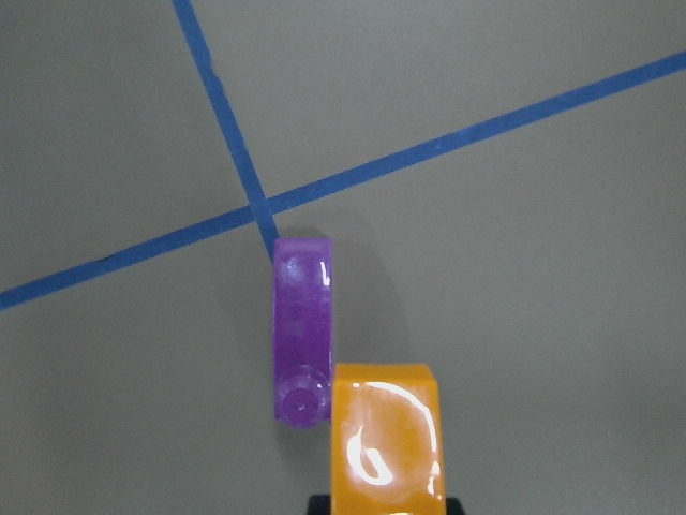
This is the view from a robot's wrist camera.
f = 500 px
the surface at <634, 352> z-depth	11.6 inches
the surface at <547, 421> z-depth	11.7 inches
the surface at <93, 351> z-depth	11.5 inches
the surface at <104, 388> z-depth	11.6 inches
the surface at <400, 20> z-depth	11.1 inches
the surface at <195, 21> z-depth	11.1 inches
